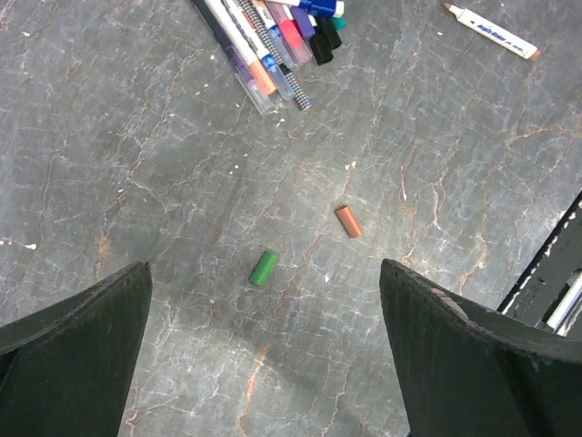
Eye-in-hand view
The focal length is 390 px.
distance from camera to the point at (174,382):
0.336 metres
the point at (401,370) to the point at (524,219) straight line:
0.356 metres
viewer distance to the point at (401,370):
0.128 metres
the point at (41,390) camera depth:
0.075 metres
